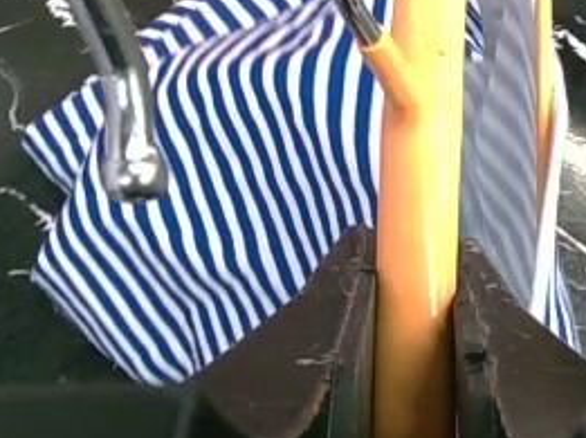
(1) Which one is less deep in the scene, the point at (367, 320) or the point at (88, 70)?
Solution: It looks like the point at (367, 320) is nearer.
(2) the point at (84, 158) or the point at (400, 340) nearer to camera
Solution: The point at (400, 340) sits closer.
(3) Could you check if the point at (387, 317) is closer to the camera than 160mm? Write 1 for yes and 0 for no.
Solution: 1
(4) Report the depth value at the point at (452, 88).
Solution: The camera is 122mm from the point at (452, 88).
